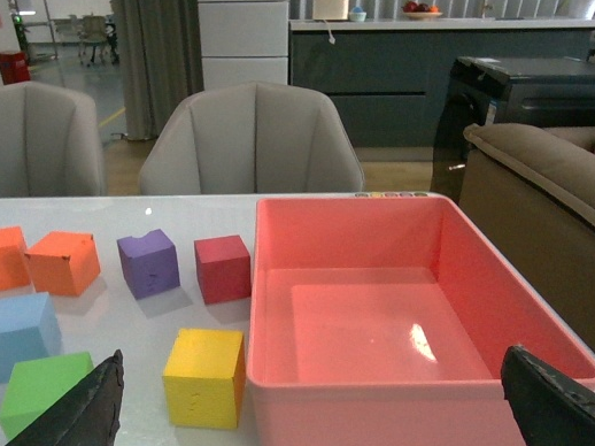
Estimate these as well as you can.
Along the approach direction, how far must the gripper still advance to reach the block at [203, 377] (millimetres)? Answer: 200mm
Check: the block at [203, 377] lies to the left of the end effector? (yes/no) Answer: yes
